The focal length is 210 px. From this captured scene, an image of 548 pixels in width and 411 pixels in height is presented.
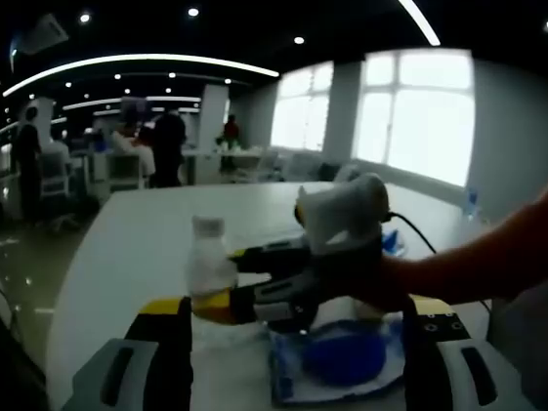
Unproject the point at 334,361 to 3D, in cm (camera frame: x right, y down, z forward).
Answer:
(6.8, 19.0, 19.1)

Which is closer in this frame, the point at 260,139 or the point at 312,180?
the point at 312,180

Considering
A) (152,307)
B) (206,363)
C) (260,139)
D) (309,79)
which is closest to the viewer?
(152,307)

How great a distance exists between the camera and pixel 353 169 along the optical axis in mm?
1618

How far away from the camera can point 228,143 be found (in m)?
3.316

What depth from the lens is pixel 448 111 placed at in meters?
1.593

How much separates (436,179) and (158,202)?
2620mm

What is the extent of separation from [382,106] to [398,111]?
26.8 centimetres

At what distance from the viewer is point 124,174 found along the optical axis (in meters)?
1.857

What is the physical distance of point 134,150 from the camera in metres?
1.772

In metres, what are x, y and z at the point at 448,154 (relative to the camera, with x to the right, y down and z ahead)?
(1.977, -0.613, 1.694)

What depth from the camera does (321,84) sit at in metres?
3.320

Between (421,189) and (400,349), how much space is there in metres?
2.481

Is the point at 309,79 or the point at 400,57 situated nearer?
the point at 400,57

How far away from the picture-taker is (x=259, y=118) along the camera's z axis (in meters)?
5.087

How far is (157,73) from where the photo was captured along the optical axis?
360.4 centimetres

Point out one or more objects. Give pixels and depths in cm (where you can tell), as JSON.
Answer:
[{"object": "clear bottle", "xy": [209, 266]}, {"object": "soft blue packet", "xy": [338, 358], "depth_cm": 19.5}, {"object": "white table", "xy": [121, 266], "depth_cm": 33.0}]

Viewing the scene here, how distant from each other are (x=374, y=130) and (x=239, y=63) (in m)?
2.986
